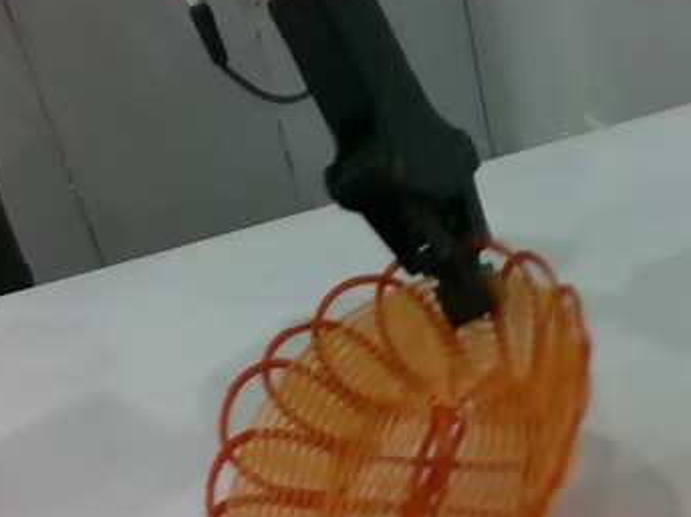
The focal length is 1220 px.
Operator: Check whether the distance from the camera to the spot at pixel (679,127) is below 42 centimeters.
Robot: Nope.
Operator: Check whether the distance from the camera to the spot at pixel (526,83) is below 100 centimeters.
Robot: Nope.
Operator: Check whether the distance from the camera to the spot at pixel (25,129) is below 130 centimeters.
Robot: Nope.
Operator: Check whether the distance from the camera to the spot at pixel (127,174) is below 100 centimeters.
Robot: Nope.
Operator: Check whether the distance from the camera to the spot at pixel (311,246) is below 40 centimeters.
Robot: Nope.
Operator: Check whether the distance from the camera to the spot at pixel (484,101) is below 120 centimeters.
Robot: Nope.
